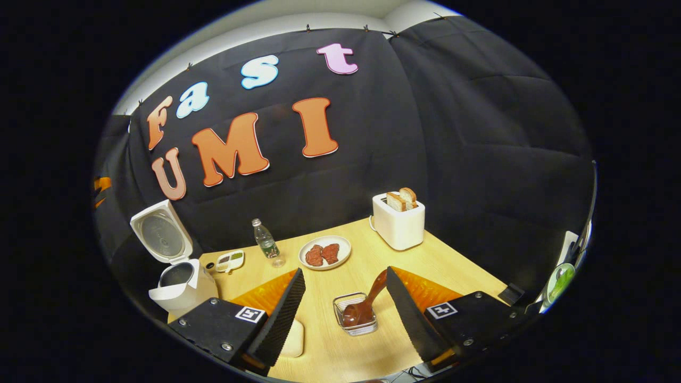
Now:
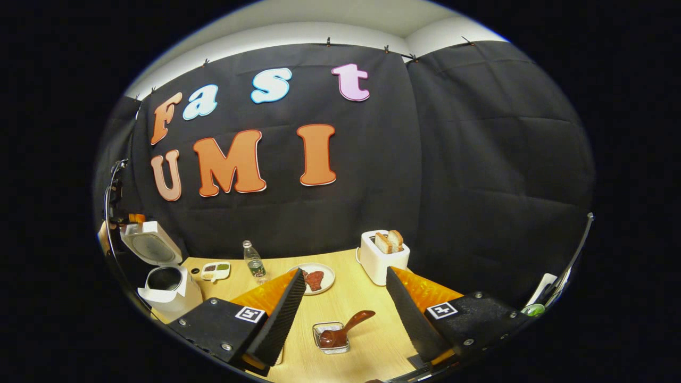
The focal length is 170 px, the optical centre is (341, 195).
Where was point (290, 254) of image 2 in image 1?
[303, 230]
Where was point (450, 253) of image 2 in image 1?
[465, 214]
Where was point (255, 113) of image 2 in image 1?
[248, 98]
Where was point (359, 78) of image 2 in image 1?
[345, 55]
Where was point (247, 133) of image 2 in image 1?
[243, 117]
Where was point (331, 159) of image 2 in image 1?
[330, 128]
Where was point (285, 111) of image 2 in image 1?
[277, 91]
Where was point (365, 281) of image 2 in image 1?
[383, 247]
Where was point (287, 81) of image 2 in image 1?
[275, 65]
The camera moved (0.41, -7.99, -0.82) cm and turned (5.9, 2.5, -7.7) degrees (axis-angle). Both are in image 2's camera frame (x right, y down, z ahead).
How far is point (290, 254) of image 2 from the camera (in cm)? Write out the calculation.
Match in image 1: (303, 230)
Lens distortion: too large to triangulate
Depth ≈ 80.8 cm
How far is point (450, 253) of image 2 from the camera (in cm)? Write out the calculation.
Match in image 1: (465, 214)
Lens distortion: too large to triangulate
Depth ≈ 67.6 cm
